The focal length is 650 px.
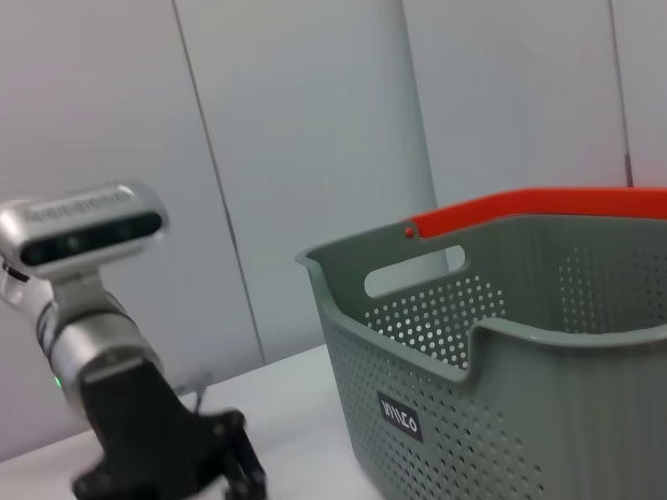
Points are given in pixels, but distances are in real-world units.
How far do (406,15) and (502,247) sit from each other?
1.333 feet

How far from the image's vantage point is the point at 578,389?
275 mm

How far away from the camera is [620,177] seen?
0.606 m

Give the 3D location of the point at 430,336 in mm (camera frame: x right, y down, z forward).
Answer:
(96, 85, 641)

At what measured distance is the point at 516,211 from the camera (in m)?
0.644

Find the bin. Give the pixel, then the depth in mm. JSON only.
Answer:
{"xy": [509, 360], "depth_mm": 295}

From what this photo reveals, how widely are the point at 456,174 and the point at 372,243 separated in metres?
0.321

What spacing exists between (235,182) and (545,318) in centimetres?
43.8

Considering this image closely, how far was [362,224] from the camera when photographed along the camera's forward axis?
95.4cm

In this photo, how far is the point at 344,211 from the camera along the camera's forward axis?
3.085ft

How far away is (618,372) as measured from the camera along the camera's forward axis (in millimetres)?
267

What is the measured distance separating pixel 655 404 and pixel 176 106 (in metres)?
0.691

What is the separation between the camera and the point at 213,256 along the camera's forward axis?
874 mm

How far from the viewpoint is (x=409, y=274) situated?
38.76 inches

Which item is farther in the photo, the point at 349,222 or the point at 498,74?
the point at 349,222

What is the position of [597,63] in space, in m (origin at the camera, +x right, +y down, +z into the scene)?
(0.237, -0.167, 0.588)

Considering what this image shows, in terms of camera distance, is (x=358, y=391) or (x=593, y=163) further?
(x=593, y=163)

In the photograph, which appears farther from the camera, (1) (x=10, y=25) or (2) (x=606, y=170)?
(1) (x=10, y=25)
